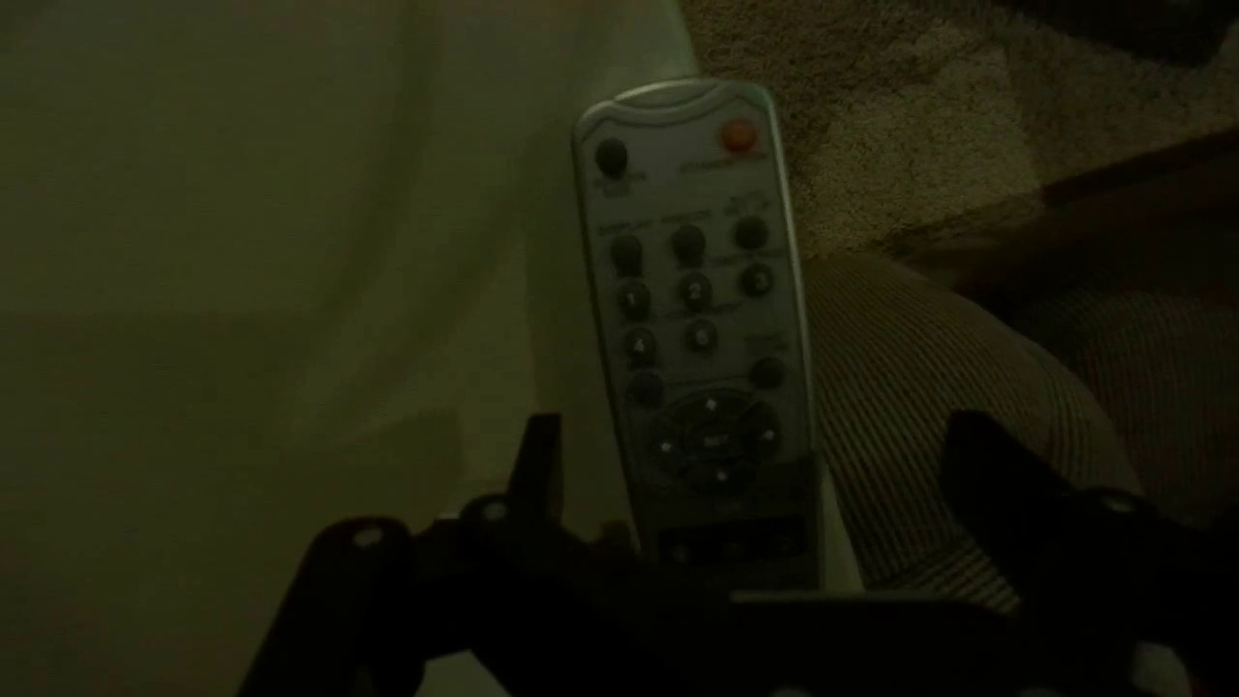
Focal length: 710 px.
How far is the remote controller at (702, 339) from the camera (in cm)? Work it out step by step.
Real size ≈ 4.4 cm
Edges: (601, 354), (804, 325)
Size in the image = √((804 − 601)² + (354 − 325)²) = 205 px
Depth = focal length × real size / size in the image = 710 × 4.4 / 205 = 15.2 cm
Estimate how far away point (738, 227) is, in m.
0.150
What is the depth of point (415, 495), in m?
0.188
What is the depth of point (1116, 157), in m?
0.828
